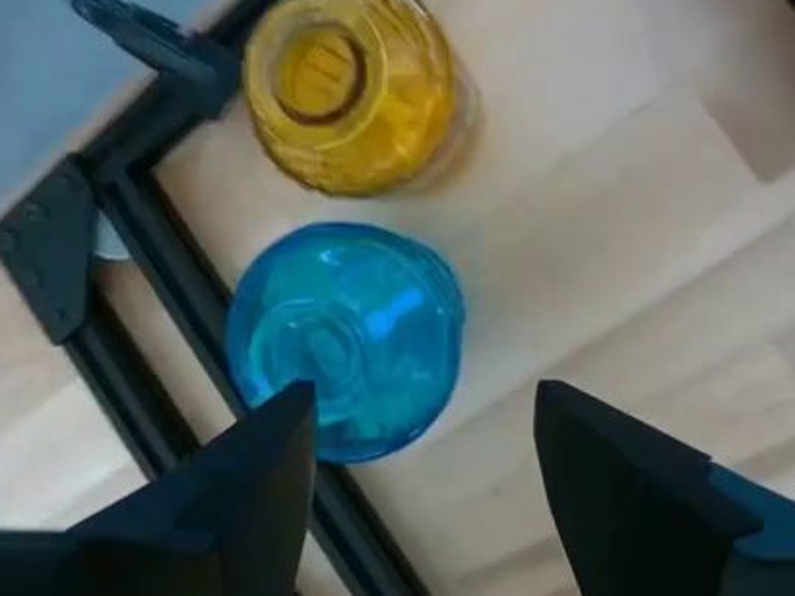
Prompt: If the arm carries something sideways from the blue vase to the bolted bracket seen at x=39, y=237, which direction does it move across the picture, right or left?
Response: Left.

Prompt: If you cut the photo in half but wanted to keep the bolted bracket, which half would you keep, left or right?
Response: Left.

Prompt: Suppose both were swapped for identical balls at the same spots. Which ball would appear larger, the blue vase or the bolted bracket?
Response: The blue vase.

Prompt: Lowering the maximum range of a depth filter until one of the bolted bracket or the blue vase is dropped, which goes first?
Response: The bolted bracket.

